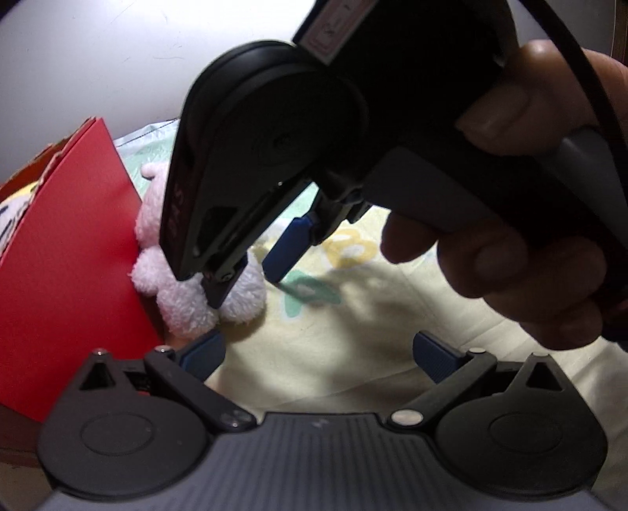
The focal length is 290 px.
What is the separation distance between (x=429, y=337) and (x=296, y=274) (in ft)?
0.338

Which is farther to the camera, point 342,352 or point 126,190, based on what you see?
point 126,190

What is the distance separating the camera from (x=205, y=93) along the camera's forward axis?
4.7cm

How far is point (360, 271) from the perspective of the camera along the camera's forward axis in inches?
7.56

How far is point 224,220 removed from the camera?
0.286 ft

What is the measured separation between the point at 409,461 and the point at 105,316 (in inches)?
5.80

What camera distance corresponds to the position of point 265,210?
0.096m

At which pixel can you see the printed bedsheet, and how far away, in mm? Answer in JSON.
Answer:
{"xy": [353, 373], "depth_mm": 149}

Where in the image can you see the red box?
(70,251)

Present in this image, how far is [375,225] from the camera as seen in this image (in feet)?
0.717

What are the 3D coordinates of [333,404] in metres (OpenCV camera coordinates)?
(0.005, 0.074, 0.139)

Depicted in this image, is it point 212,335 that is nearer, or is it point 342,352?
point 212,335

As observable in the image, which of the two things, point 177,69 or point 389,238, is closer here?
point 389,238

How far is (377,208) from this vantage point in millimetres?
230

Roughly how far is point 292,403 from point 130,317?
0.105m

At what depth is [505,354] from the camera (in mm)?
142

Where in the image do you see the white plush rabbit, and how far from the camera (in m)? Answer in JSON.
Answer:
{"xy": [184, 310], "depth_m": 0.149}

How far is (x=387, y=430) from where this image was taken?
56 millimetres

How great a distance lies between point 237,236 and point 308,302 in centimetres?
8.9

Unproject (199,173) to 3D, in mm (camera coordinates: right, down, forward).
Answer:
(-28, -20, 59)
